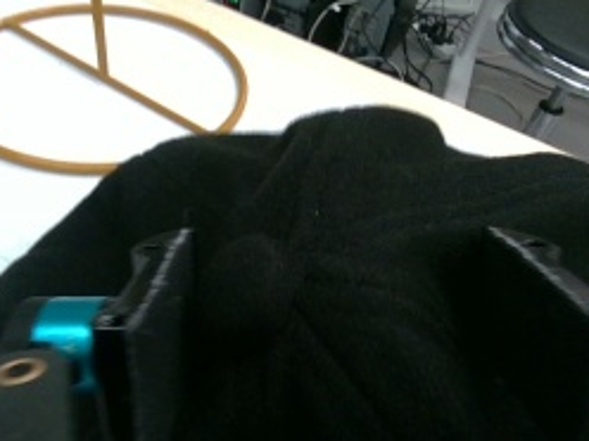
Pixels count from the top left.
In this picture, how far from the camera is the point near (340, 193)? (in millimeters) 140
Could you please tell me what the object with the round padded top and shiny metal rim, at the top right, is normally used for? Sitting on
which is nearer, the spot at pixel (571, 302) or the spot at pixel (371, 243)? spot at pixel (571, 302)
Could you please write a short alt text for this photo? A robot gripper's jaws are positioned over a piece of black fabric on a light-coloured table.
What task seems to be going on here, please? The gripper seems to be handling, or getting ready to grasp, a dark piece of cloth.
